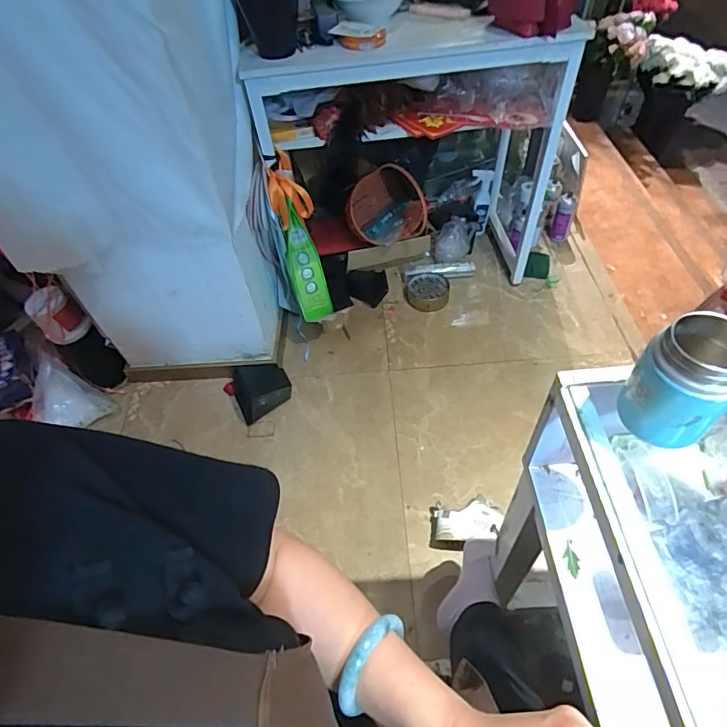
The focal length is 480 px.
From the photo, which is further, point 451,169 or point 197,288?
point 451,169

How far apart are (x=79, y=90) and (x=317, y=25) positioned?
55.8 centimetres

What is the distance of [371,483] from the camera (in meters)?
1.224

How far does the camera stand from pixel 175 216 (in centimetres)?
105.0

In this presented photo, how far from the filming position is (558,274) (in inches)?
63.91

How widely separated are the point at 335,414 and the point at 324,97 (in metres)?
0.803

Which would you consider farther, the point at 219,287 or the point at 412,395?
the point at 412,395

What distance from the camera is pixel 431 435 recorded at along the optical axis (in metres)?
1.295

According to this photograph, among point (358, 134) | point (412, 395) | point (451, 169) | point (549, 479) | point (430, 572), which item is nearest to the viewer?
point (549, 479)

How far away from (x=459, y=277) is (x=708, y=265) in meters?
1.296

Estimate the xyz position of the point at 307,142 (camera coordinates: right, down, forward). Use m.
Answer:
(-0.141, -0.552, 1.201)

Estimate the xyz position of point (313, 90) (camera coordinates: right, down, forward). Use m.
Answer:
(-0.117, -0.637, 1.123)

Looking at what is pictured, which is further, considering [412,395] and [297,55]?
[412,395]

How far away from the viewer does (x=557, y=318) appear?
4.968ft

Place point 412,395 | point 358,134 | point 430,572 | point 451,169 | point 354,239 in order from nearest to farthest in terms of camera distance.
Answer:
point 430,572, point 358,134, point 412,395, point 354,239, point 451,169

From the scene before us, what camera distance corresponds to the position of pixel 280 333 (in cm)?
153.0

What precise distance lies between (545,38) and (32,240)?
118.7cm

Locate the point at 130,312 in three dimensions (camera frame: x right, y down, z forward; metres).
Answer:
(-0.619, -0.136, 1.277)

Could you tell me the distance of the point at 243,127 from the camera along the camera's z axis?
3.700 ft

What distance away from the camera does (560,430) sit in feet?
1.744

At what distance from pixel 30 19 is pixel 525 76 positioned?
1.015 m

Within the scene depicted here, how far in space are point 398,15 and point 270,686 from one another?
4.473ft

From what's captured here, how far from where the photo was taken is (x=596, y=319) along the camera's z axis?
4.917 ft
